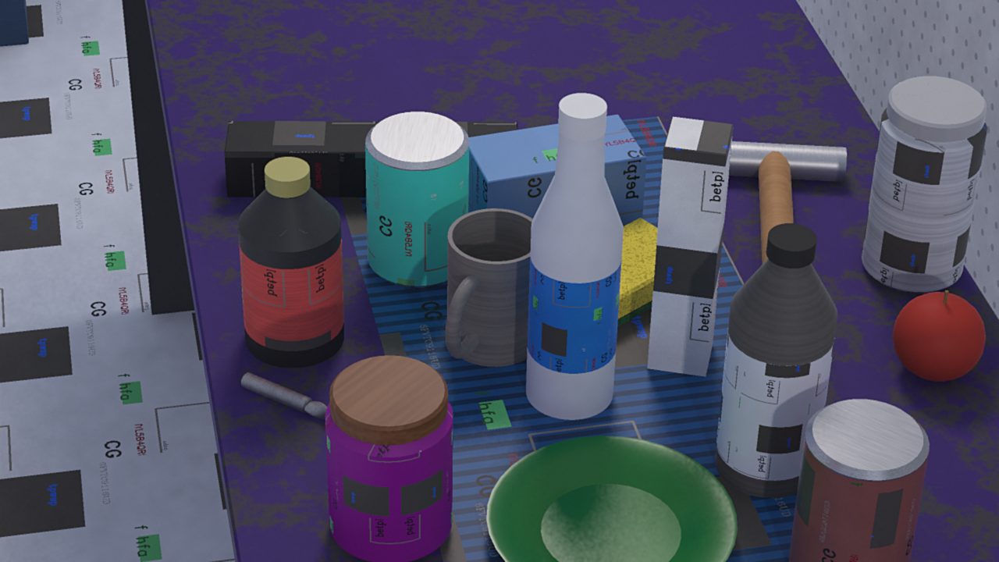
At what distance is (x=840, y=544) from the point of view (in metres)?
1.335

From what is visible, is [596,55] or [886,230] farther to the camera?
[596,55]

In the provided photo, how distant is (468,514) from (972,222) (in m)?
0.898

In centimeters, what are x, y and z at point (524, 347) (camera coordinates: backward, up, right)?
(-155.0, -4.7, 1.8)

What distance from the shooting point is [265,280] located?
1503 mm

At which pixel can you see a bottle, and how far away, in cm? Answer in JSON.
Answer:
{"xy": [291, 270], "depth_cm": 149.4}

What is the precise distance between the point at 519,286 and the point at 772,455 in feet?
0.702

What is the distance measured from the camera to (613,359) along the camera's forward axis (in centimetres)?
149.9

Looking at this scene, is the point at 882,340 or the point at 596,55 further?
the point at 596,55

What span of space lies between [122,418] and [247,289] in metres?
1.104

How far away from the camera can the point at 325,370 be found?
154.3 cm

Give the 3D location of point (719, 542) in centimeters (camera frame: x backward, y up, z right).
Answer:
(-138.9, -16.4, 13.8)

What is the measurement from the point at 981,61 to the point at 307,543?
97.4 centimetres

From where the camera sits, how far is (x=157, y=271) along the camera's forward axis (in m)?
2.705

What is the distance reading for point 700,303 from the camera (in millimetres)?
1507

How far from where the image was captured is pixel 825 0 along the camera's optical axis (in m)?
2.512

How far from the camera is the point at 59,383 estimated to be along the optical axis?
2.632 meters

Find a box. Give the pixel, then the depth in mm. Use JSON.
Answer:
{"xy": [689, 244], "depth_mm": 1481}

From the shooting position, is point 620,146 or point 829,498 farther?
point 620,146
